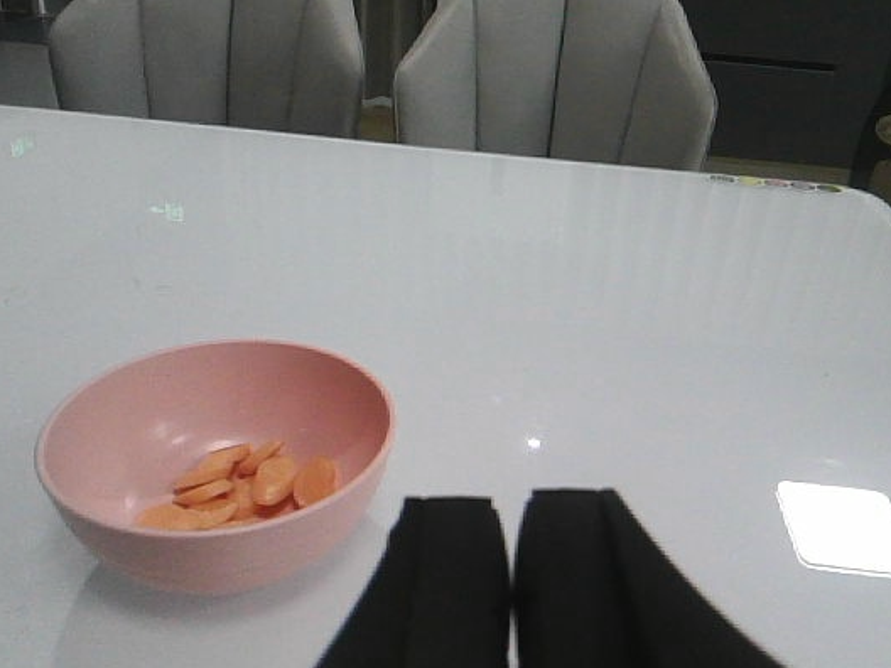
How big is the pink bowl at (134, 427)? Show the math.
Real span ~ 12.3 cm
Opposite edges: (37, 467), (383, 467)
Apparent span = 383 - 37 = 346 px
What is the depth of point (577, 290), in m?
0.61
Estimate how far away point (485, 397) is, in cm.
47.7
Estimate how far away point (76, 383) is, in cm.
45.5
